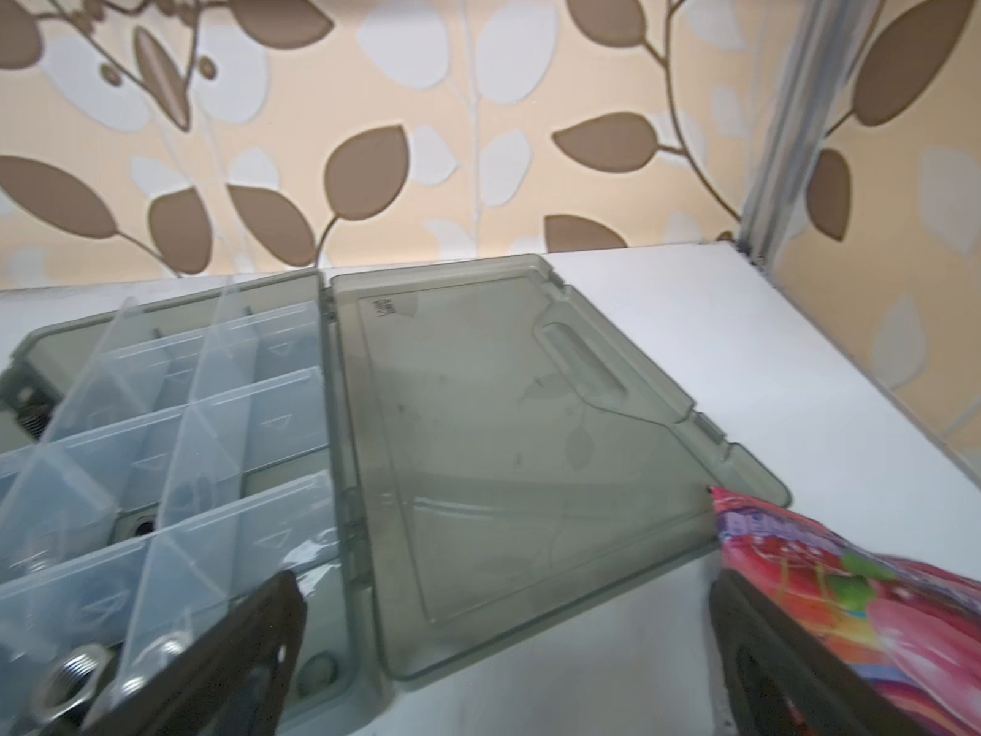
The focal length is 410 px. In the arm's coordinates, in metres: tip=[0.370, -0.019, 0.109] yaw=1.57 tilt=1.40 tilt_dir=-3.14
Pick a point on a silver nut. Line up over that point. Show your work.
Silver nut: pixel (72, 675)
Going straight down, the gripper lands at: (514, 731)
Offset right in the image: about -0.180 m
Offset up in the image: about 0.019 m
Image right, in the arm's axes = (cos(yaw), sin(yaw)) = (cos(1.57), sin(1.57)) = (0.001, 1.000)
Image up, in the arm's axes = (-sin(yaw), cos(yaw)) = (-1.000, 0.001)
Move = offset right * image right + offset up * image up = -0.180 * (0.001, 1.000) + 0.019 * (-1.000, 0.001) = (-0.019, -0.180) m
Goal = tip + move = (0.370, -0.019) + (-0.019, -0.180) = (0.351, -0.199) m
Distance to move = sqrt((-0.019)^2 + (-0.180)^2) = 0.181 m
Lined up before the move (within 0.02 m)? 0.181 >= 0.02, so no
